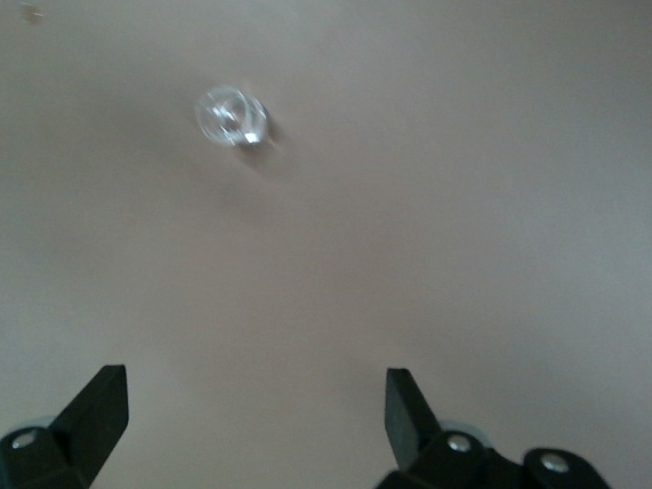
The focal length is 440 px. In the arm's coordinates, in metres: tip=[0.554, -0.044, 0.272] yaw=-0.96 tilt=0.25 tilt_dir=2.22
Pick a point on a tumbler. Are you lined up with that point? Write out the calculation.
Tumbler: at (232, 118)
Going straight down, the gripper lands at: (346, 243)
Gap right in the image: about -0.113 m
Gap up in the image: about 0.122 m
Image right, in the arm's axes = (cos(yaw), sin(yaw)) = (cos(-0.96), sin(-0.96)) = (0.574, -0.819)
Image up, in the arm's axes = (-sin(yaw), cos(yaw)) = (0.819, 0.574)
Move = gap right * image right + gap up * image up = -0.113 * (0.574, -0.819) + 0.122 * (0.819, 0.574) = (0.035, 0.163) m
New position = tip + move = (0.554, -0.044) + (0.035, 0.163) = (0.589, 0.119) m
Length of the move = sqrt(0.035^2 + 0.163^2) = 0.167 m
Lined up (within 0.02 m)? 0.167 >= 0.02, so no
